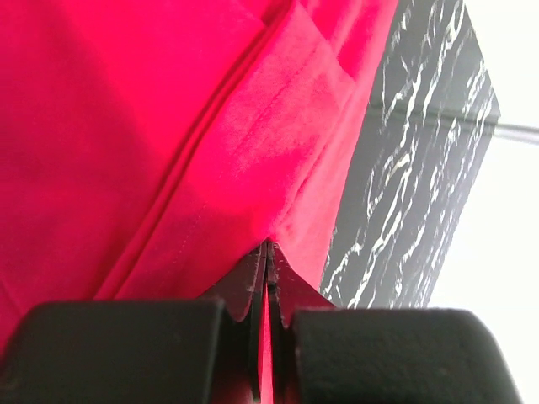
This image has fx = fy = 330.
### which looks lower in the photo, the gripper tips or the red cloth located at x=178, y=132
The gripper tips.

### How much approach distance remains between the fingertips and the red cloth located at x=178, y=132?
0.2 inches.

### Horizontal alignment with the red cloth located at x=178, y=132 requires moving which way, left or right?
Left.

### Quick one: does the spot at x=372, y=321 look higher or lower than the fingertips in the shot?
Lower.

